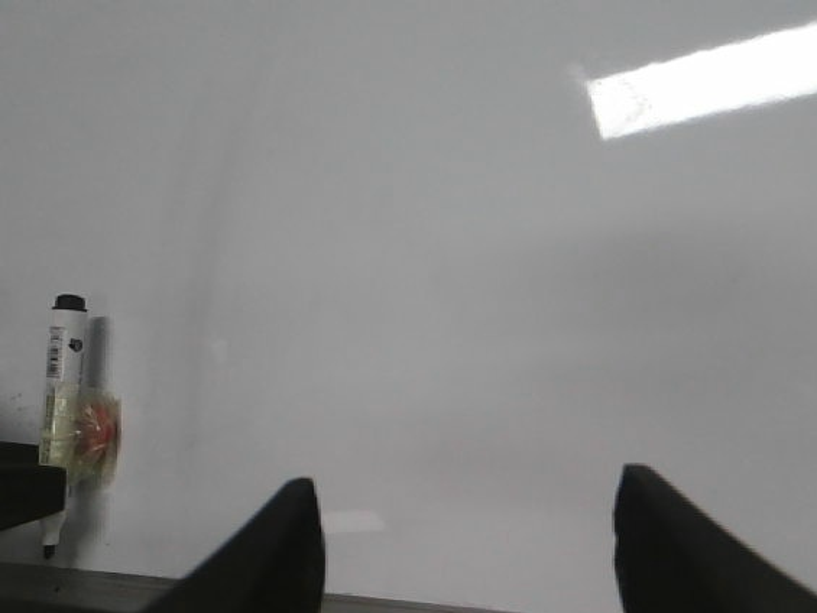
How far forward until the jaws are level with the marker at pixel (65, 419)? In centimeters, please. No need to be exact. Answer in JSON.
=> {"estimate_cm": 16}
